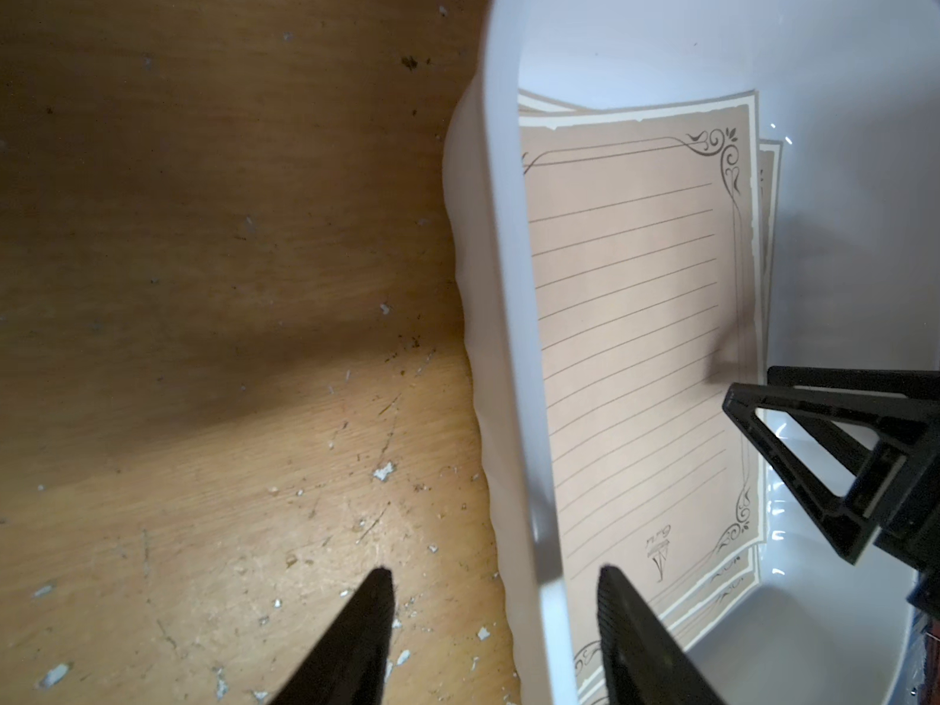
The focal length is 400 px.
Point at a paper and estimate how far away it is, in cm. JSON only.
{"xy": [640, 184], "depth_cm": 17.9}
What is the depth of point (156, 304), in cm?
11.1
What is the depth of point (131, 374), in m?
0.110
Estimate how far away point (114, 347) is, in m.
0.108
